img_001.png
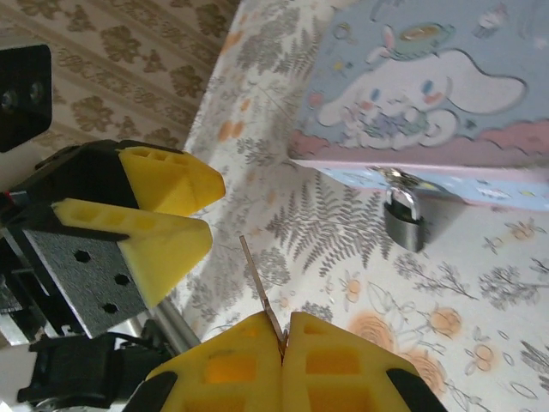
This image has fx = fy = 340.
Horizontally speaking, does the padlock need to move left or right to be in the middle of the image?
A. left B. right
A
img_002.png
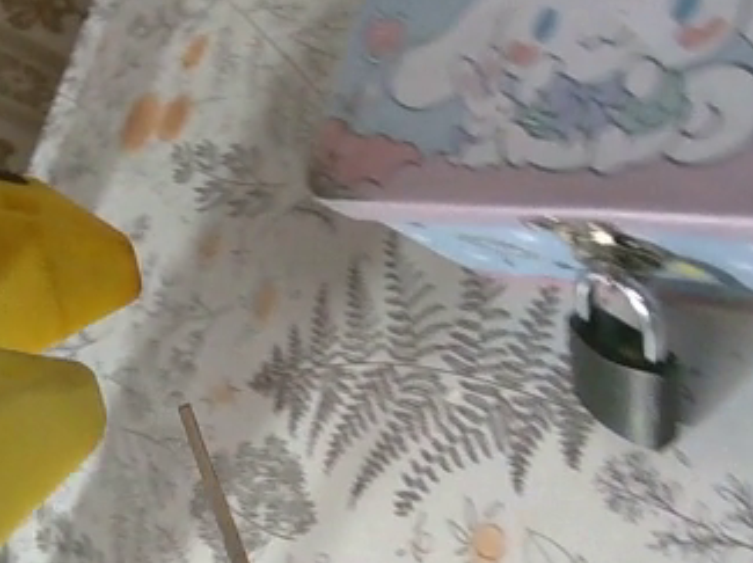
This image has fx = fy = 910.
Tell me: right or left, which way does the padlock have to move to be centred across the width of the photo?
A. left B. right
A
